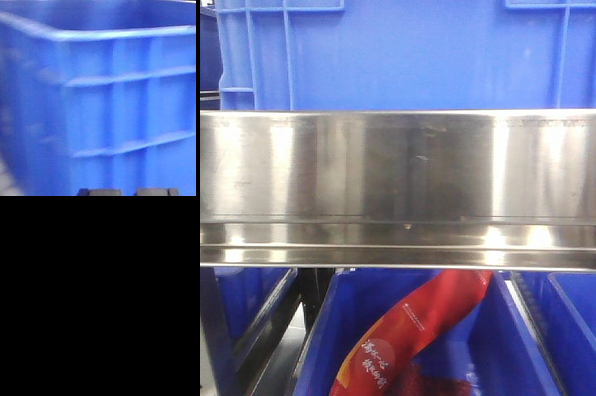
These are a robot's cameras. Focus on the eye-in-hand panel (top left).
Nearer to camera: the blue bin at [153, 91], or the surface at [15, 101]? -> The blue bin at [153, 91] is the nearer one.
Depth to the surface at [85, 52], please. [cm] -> 23 cm from the camera.
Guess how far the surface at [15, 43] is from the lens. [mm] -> Close to 292 mm.
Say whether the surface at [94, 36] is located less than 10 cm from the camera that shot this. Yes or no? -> No
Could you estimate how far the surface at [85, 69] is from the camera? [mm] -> About 233 mm from the camera.
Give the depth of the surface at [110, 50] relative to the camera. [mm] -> I'd say 236 mm.
